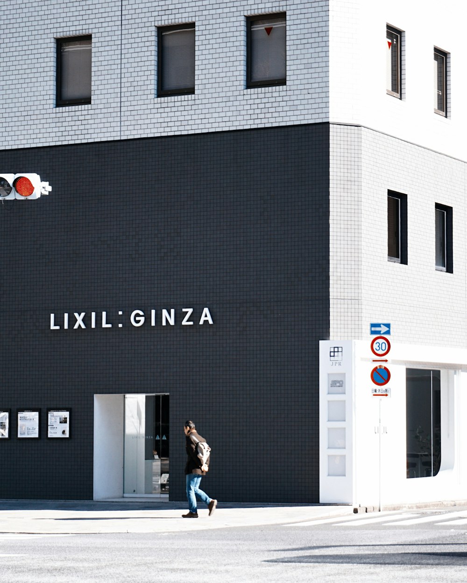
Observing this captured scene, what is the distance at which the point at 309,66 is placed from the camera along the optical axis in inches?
925

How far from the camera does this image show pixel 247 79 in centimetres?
2412

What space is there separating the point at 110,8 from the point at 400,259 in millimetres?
8597

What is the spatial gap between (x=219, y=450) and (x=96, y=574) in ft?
36.6

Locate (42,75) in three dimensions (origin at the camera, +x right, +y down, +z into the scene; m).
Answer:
(-4.35, -4.92, 25.52)

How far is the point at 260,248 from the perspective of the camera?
23.6 meters

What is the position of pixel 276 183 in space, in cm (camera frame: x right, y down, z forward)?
(91, -229, 2364)

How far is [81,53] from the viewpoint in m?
25.5

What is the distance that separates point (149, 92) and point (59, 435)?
25.7ft

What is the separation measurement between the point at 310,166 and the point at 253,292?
2.90 m

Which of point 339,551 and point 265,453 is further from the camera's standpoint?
point 265,453

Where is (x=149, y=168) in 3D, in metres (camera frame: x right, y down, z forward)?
(-1.86, -2.70, 24.64)

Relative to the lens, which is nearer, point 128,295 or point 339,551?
point 339,551

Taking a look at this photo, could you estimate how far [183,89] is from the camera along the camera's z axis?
2456 cm

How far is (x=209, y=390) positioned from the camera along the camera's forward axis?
23.7 m

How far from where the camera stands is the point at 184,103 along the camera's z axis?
2439 centimetres

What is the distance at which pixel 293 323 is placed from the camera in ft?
76.3

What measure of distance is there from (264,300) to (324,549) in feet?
30.2

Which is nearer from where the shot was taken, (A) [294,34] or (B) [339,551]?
(B) [339,551]

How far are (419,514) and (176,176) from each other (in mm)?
8841

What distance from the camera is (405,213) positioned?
2520cm
